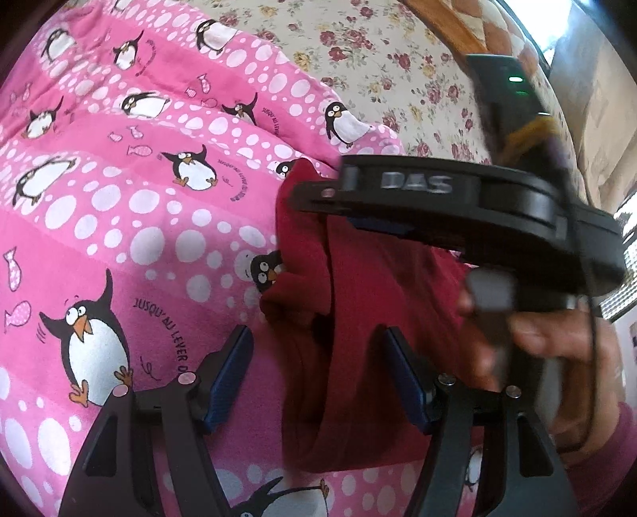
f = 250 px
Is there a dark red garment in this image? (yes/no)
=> Yes.
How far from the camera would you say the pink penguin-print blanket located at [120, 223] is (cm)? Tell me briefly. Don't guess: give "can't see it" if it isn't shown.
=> Maybe 9.7 centimeters.
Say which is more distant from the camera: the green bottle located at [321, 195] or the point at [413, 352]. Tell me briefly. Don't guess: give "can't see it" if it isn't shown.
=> can't see it
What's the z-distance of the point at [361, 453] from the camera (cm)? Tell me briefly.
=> Approximately 9.3 centimeters.
